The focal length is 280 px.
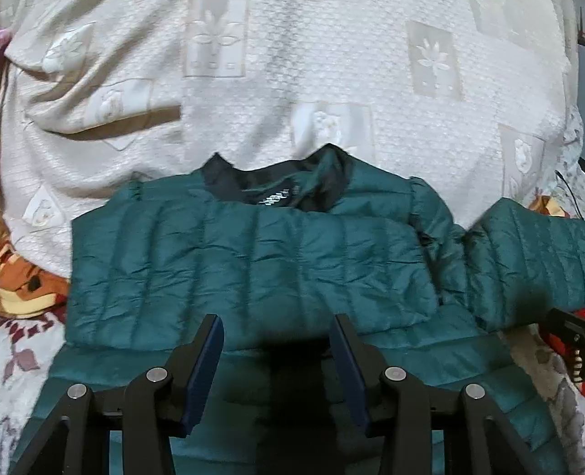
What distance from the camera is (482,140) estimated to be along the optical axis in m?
0.328

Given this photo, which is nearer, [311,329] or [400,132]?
[311,329]

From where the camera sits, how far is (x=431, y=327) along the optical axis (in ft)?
0.767

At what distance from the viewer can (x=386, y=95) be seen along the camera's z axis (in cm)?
33.8

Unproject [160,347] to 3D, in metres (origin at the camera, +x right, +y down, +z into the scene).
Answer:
(-0.112, 0.093, 0.205)

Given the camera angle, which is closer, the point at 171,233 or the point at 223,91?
the point at 171,233

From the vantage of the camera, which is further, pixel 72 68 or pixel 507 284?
pixel 72 68

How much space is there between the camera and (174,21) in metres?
0.287

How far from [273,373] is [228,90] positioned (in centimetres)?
31.3

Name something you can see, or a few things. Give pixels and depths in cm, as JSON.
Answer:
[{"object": "cream embossed bedspread", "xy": [277, 81], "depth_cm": 31.4}, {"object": "dark green quilted puffer jacket", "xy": [259, 258], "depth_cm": 26.2}]

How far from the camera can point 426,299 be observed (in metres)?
0.245

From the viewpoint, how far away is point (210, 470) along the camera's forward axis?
12.2 cm

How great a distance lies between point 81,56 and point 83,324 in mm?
390

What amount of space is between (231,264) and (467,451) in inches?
9.11

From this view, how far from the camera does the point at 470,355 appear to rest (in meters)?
0.199

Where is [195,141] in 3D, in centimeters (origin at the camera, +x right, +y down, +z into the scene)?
(-12.0, -12.2, 32.0)

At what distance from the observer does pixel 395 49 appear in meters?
0.320

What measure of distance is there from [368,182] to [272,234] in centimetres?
13.0
